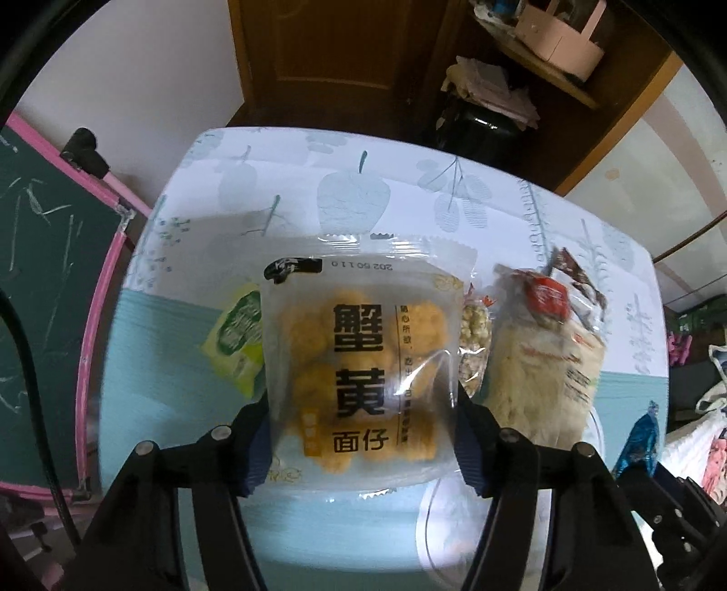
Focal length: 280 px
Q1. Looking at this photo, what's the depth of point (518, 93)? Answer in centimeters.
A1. 62.6 cm

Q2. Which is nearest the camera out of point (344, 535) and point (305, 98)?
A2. point (344, 535)

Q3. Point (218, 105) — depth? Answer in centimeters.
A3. 83.7 cm

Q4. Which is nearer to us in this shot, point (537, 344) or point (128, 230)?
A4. point (537, 344)

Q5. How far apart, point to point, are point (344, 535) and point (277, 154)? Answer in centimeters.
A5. 30.4 cm

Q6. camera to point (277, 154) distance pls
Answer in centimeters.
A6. 21.5 cm

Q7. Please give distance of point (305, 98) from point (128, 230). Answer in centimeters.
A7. 112.5 cm

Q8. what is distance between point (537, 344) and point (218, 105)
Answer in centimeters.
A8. 133.0 cm

